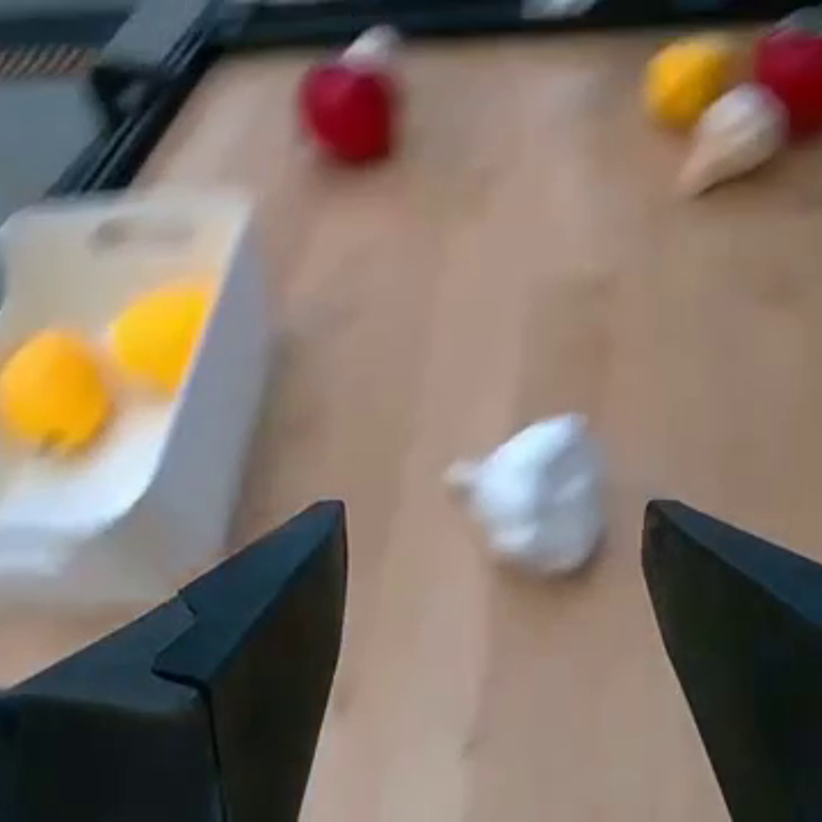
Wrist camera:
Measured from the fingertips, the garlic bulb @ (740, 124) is 399 mm away.
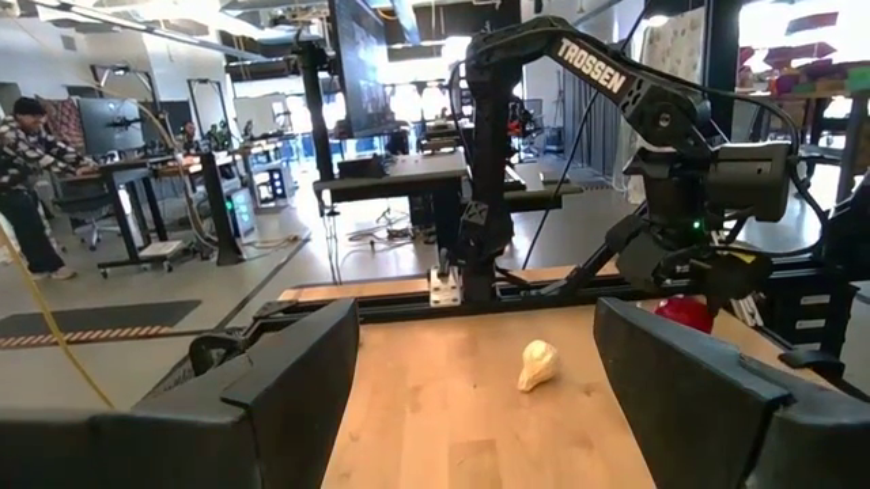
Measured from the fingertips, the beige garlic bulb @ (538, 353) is 436 mm away.
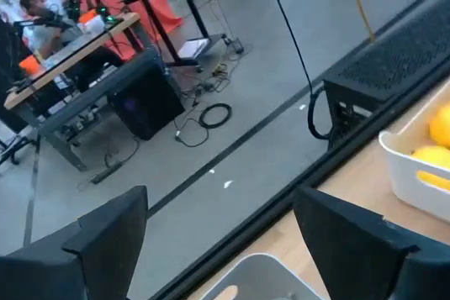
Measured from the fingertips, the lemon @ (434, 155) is 265 mm away.
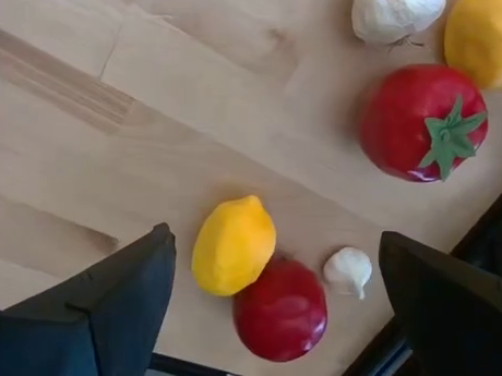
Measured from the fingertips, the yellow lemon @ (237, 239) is 107 mm away.
